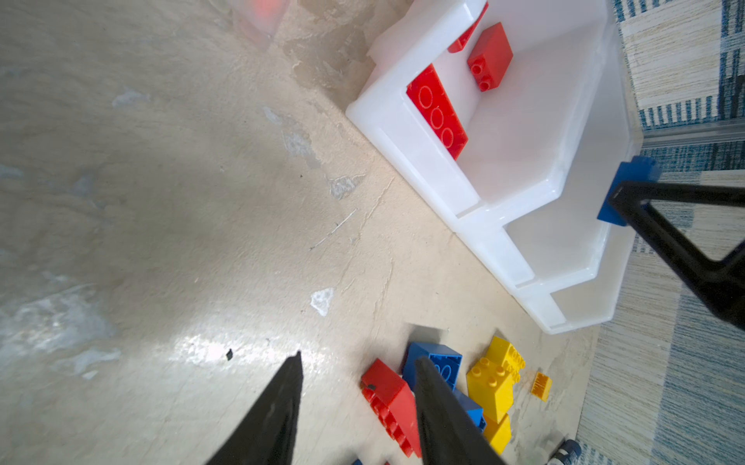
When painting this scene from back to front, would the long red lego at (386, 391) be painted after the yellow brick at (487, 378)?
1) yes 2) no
1
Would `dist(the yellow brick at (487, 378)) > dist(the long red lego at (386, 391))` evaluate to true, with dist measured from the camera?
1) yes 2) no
1
